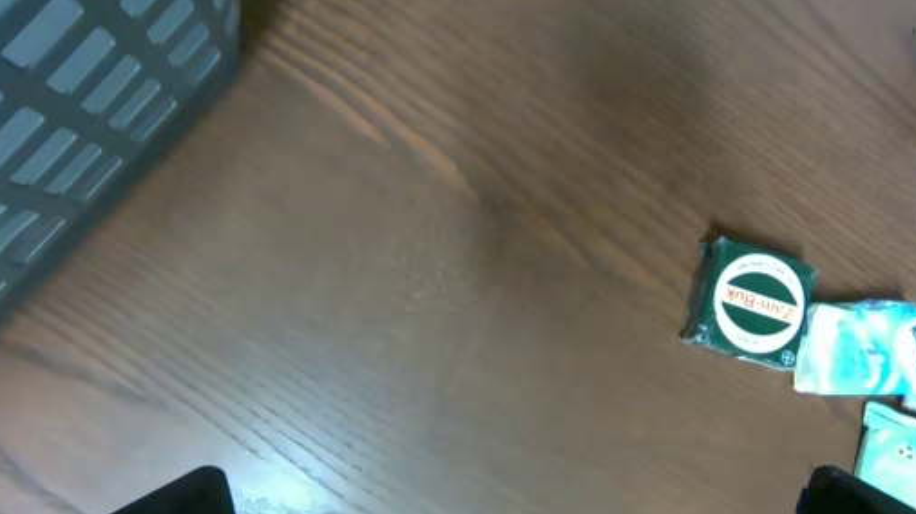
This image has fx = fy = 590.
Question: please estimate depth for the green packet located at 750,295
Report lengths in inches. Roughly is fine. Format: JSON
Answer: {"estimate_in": 13}

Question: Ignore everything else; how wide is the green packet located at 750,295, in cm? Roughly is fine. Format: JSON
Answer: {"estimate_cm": 6}

